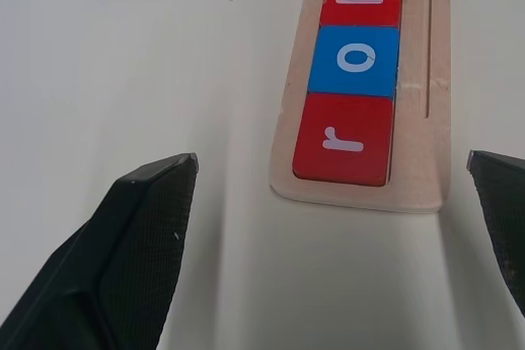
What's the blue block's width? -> Approx. 0.028m.
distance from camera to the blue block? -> Approx. 0.134m.
